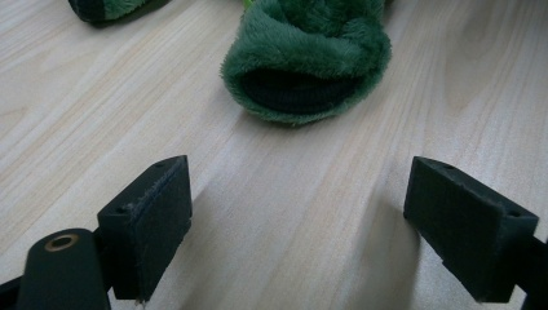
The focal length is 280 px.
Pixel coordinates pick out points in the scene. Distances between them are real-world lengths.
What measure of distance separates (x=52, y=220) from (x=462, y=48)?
200mm

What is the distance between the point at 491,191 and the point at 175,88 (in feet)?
0.41

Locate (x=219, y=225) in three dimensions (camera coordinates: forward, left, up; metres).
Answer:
(0.101, 0.020, -0.025)

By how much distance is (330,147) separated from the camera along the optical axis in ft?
0.38

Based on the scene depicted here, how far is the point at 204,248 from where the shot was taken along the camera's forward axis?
9.7 centimetres

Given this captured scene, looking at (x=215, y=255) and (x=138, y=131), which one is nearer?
(x=215, y=255)

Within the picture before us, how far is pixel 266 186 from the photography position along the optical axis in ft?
0.36

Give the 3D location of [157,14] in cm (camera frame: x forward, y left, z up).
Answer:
(15.7, 6.6, 7.9)

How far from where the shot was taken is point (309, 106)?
0.11m

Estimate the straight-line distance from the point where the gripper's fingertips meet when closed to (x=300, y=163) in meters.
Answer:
0.004

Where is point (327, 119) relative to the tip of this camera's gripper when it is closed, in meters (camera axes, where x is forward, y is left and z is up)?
(0.010, -0.014, 0.023)

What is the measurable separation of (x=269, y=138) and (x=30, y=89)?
0.12 m

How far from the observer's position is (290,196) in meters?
0.11

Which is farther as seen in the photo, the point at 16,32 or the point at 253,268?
the point at 16,32

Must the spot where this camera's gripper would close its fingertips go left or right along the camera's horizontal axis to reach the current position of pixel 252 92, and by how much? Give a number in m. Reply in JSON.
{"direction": "left", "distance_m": 0.018}

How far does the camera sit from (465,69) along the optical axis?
0.14m

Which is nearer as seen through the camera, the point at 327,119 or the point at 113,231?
the point at 113,231

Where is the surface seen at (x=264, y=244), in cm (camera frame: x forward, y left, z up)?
(9.8, 0.3, -3.1)

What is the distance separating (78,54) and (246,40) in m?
0.10

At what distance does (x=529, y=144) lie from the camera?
118 mm

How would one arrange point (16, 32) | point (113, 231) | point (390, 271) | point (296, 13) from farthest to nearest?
point (16, 32), point (296, 13), point (390, 271), point (113, 231)

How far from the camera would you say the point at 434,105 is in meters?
0.13

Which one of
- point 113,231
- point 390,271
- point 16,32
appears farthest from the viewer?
point 16,32

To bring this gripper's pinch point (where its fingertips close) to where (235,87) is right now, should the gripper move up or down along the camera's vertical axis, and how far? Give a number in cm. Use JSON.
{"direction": "up", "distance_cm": 3.4}

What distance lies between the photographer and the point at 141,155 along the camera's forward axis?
4.51 inches

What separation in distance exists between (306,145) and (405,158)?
0.04 meters

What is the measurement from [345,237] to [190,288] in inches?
2.18
